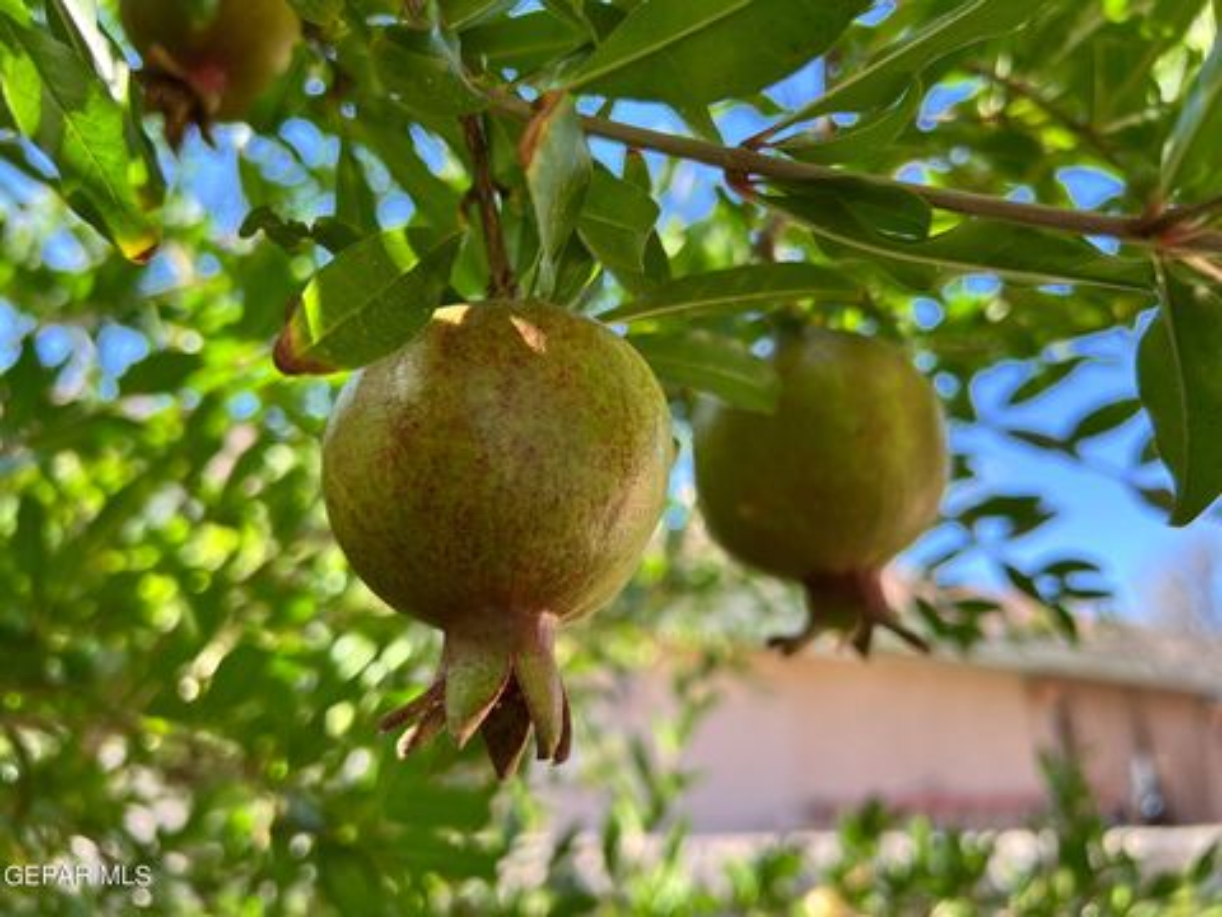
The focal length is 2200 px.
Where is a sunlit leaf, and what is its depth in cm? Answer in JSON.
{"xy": [737, 291], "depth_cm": 47.6}
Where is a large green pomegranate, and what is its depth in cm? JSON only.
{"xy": [497, 503], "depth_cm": 40.8}
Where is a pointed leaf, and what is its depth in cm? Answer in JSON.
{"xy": [968, 248], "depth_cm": 43.9}
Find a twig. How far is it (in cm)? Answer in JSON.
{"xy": [490, 210], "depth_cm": 45.1}
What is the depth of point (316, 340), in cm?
41.2
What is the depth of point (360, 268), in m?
0.418
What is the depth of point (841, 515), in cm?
55.3
